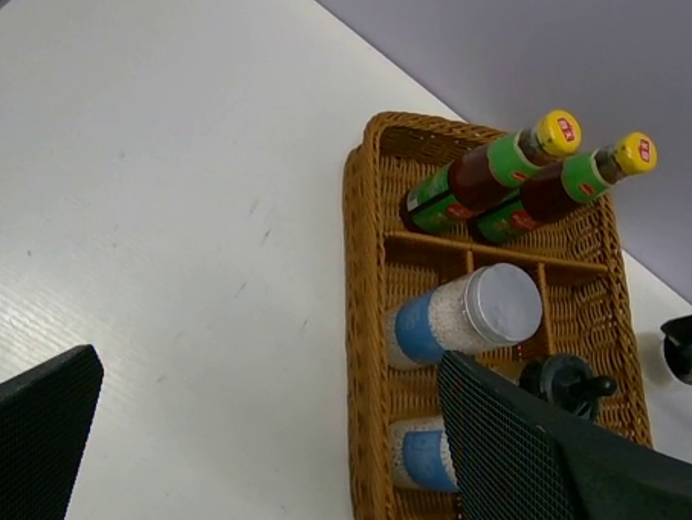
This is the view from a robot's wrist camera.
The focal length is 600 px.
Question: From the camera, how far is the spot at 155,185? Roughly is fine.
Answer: around 20 in

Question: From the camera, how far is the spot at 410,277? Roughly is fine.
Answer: around 23 in

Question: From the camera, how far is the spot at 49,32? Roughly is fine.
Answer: around 20 in

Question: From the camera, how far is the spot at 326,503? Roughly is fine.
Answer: around 19 in

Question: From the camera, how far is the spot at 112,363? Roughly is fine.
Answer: around 17 in

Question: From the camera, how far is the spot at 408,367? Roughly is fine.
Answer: around 21 in

